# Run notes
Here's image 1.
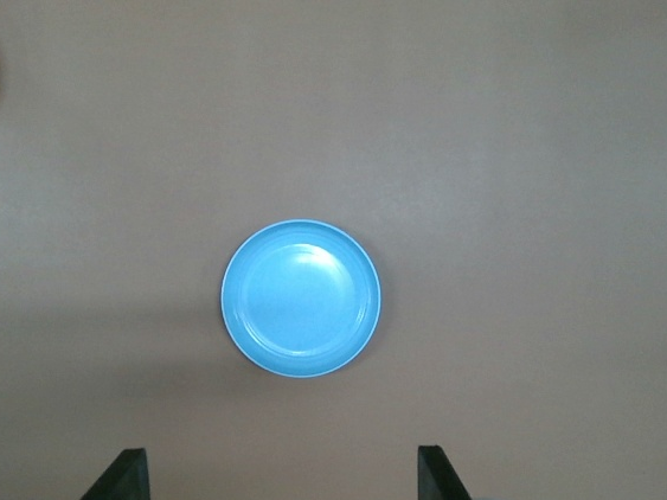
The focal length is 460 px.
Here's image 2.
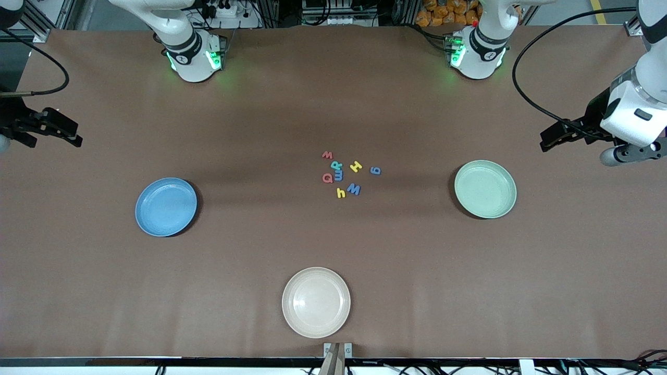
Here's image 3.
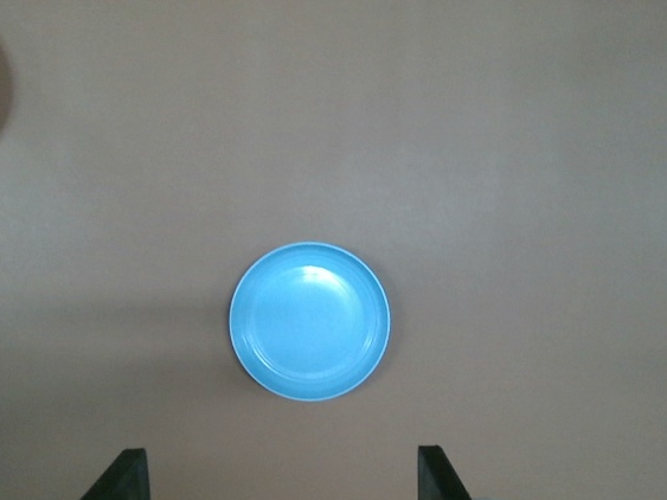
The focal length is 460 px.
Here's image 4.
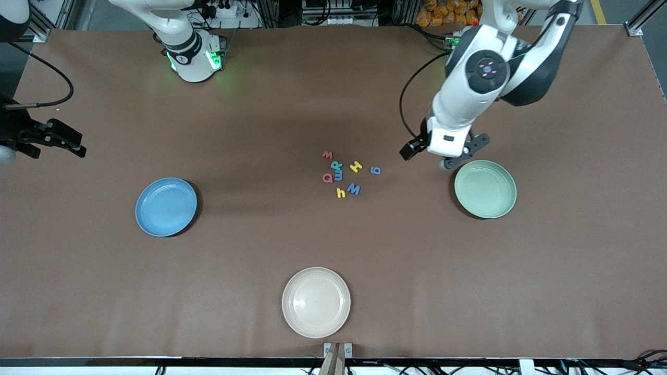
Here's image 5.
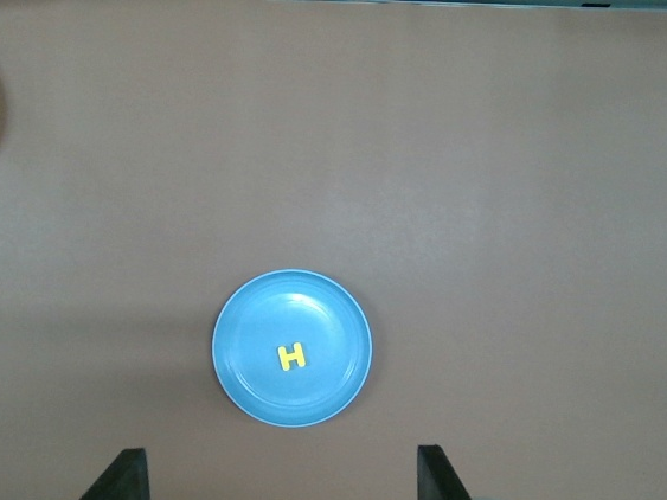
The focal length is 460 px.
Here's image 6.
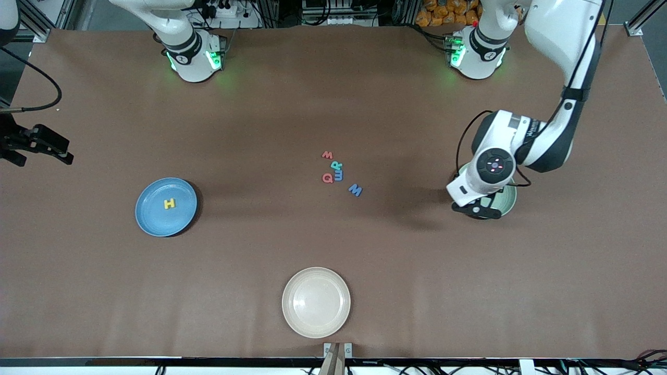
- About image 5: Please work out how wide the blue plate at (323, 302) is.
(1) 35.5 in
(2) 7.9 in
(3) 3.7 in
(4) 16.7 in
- (2)
